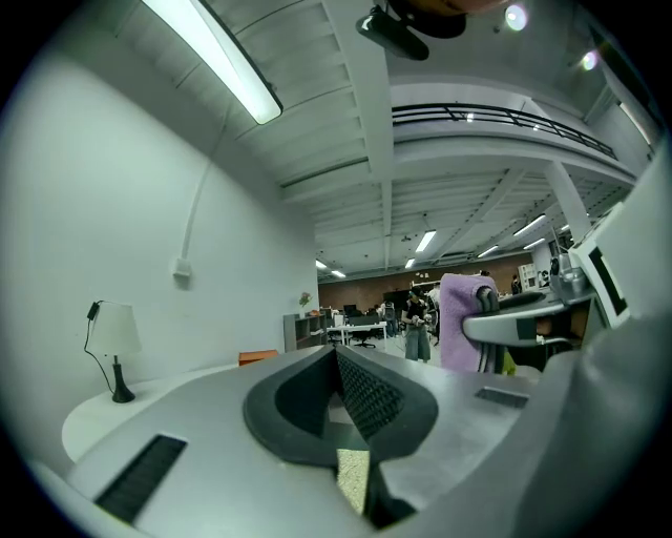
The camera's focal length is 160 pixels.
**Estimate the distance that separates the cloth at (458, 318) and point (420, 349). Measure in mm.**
2909 mm

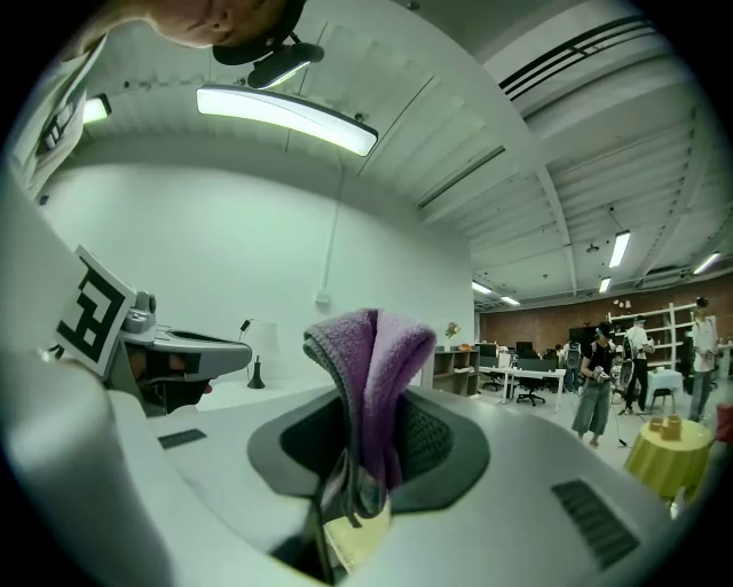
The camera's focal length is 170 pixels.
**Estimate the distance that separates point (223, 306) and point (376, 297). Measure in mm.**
1067 mm

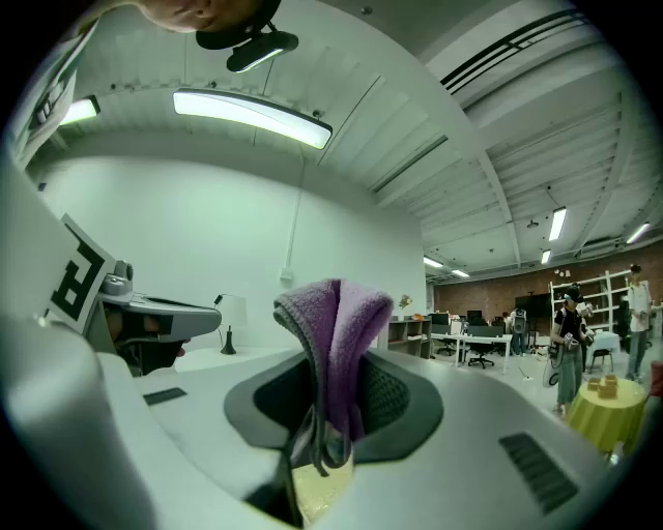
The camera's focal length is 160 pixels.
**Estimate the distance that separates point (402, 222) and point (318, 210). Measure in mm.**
1245 mm

